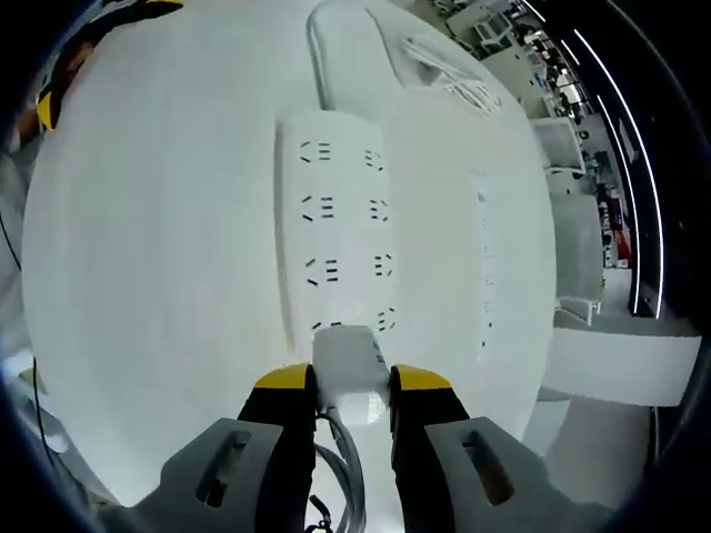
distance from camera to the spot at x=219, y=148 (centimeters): 14.9
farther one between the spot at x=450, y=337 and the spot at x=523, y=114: spot at x=523, y=114
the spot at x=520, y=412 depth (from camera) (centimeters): 51.4
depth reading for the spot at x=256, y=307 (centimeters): 16.7
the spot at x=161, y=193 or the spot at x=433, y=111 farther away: spot at x=433, y=111
